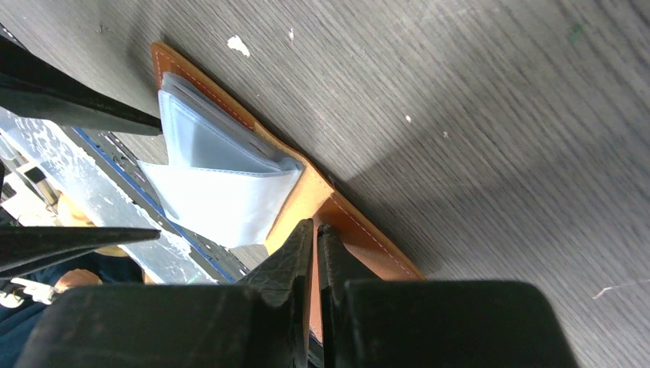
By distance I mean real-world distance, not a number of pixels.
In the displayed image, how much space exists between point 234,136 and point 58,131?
0.33 m

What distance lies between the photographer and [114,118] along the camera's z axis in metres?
0.17

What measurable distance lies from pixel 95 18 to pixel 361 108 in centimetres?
15.4

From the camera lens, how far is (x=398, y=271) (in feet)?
0.46

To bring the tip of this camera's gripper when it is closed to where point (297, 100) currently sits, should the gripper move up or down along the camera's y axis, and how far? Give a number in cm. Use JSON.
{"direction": "up", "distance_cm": 5.0}

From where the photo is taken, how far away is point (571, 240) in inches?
3.65

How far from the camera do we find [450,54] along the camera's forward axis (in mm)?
80

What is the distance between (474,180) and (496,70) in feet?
0.11

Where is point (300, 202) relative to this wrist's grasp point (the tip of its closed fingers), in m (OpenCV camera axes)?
(-0.006, -0.011, 0.001)

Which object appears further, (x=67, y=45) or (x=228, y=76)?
(x=67, y=45)

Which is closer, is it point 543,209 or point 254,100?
point 543,209

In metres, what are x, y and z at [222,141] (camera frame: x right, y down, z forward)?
(-0.039, -0.019, 0.133)

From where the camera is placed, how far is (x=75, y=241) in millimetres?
147

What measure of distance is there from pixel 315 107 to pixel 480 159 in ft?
0.19

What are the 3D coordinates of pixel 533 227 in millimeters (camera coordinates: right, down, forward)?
(63, 12, 97)

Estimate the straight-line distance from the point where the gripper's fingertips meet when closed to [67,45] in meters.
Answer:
0.20

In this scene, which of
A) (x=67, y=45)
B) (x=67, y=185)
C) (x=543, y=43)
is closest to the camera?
(x=543, y=43)

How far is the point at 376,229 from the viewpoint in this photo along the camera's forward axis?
0.14 metres

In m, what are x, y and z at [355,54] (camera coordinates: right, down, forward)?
(0.010, -0.038, 0.095)

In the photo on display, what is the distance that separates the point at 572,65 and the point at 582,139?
1.8 cm

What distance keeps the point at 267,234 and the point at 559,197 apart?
0.13 m

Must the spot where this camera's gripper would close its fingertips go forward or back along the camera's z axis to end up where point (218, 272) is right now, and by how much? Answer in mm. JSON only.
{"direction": "forward", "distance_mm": 192}

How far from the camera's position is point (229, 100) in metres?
0.14

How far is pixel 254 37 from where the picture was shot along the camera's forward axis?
0.372 feet

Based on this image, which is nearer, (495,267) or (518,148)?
(518,148)

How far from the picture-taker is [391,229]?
5.39 inches

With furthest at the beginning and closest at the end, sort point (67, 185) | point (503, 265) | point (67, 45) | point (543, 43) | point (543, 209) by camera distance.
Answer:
point (67, 185) > point (67, 45) > point (503, 265) > point (543, 209) > point (543, 43)
